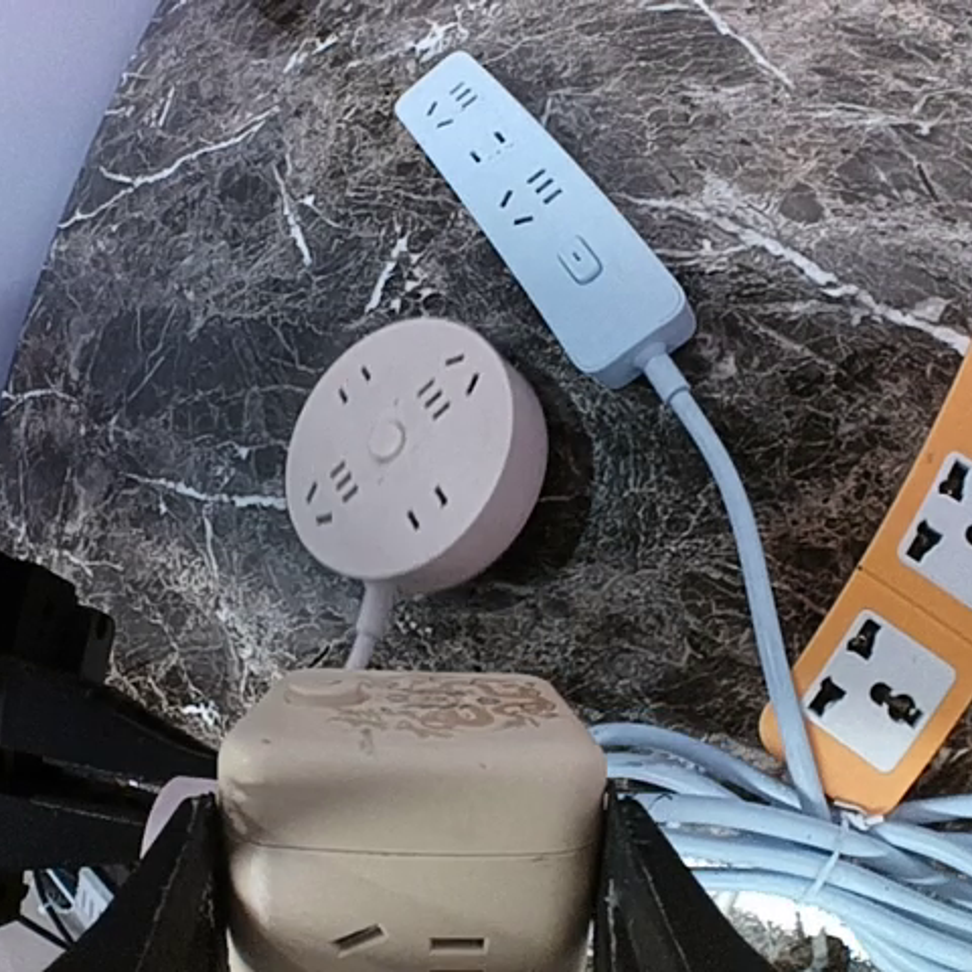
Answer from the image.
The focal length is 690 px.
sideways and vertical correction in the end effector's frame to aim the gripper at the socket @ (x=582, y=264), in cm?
In the gripper frame, pointing the fingers straight at the socket @ (x=582, y=264) calls for a shift of 5.3 cm to the right and 5.9 cm up.
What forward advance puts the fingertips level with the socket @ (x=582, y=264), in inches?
Along where the gripper points, the separation between its tips and the socket @ (x=582, y=264) is 7.0 in.
